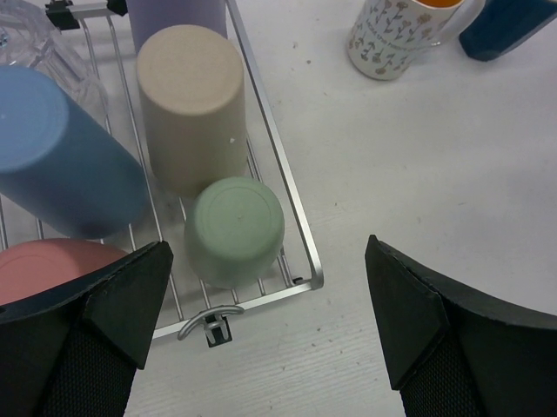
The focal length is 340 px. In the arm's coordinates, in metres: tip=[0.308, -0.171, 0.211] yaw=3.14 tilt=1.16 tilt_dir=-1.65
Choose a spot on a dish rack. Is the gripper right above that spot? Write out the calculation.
Dish rack: pixel (213, 310)
Going straight down, the gripper lands at: (249, 286)
Gap right in the image ≈ -0.023 m
Gap up in the image ≈ -0.016 m
Image right, in the arm's axes = (cos(yaw), sin(yaw)) = (cos(3.14), sin(3.14)) = (-1.000, 0.002)
Image up, in the arm's axes = (-sin(yaw), cos(yaw)) = (-0.002, -1.000)
Move = gap right × image right + gap up × image up = -0.023 × (-1.000, 0.002) + (-0.016) × (-0.002, -1.000) = (0.023, 0.016) m
Goal = tip + move = (0.308, -0.171) + (0.023, 0.016) = (0.331, -0.155) m
Length of the move = √(0.023² + 0.016²) = 0.028 m
Lined up (within 0.02 m)? 0.028 ≥ 0.02, so no
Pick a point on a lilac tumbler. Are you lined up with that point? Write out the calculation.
Lilac tumbler: pixel (151, 16)
Going straight down, the gripper lands at: (249, 286)
Gap right in the image ≈ -0.073 m
Gap up in the image ≈ 0.169 m
Image right, in the arm's axes = (cos(yaw), sin(yaw)) = (cos(3.14), sin(3.14)) = (-1.000, 0.002)
Image up, in the arm's axes = (-sin(yaw), cos(yaw)) = (-0.002, -1.000)
Move = gap right × image right + gap up × image up = -0.073 × (-1.000, 0.002) + 0.169 × (-0.002, -1.000) = (0.073, -0.169) m
Goal = tip + move = (0.308, -0.171) + (0.073, -0.169) = (0.381, -0.340) m
Length of the move = √(0.073² + (-0.169)²) = 0.184 m
Lined up (within 0.02 m)? 0.184 ≥ 0.02, so no
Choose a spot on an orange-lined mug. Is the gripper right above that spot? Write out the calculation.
Orange-lined mug: pixel (393, 30)
Going straight down, the gripper lands at: (249, 286)
Gap right in the image ≈ 0.143 m
Gap up in the image ≈ 0.261 m
Image right, in the arm's axes = (cos(yaw), sin(yaw)) = (cos(3.14), sin(3.14)) = (-1.000, 0.002)
Image up, in the arm's axes = (-sin(yaw), cos(yaw)) = (-0.002, -1.000)
Move = gap right × image right + gap up × image up = 0.143 × (-1.000, 0.002) + 0.261 × (-0.002, -1.000) = (-0.144, -0.261) m
Goal = tip + move = (0.308, -0.171) + (-0.144, -0.261) = (0.164, -0.432) m
Length of the move = √((-0.144)² + (-0.261)²) = 0.298 m
Lined up (within 0.02 m)? 0.298 ≥ 0.02, so no
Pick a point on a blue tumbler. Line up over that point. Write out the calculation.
Blue tumbler: pixel (66, 171)
Going straight down, the gripper lands at: (249, 286)
Gap right in the image ≈ -0.106 m
Gap up in the image ≈ 0.056 m
Image right, in the arm's axes = (cos(yaw), sin(yaw)) = (cos(3.14), sin(3.14)) = (-1.000, 0.002)
Image up, in the arm's axes = (-sin(yaw), cos(yaw)) = (-0.002, -1.000)
Move = gap right × image right + gap up × image up = -0.106 × (-1.000, 0.002) + 0.056 × (-0.002, -1.000) = (0.106, -0.056) m
Goal = tip + move = (0.308, -0.171) + (0.106, -0.056) = (0.414, -0.227) m
Length of the move = √(0.106² + (-0.056)²) = 0.120 m
Already lined up (within 0.02 m)? 0.120 ≥ 0.02, so no
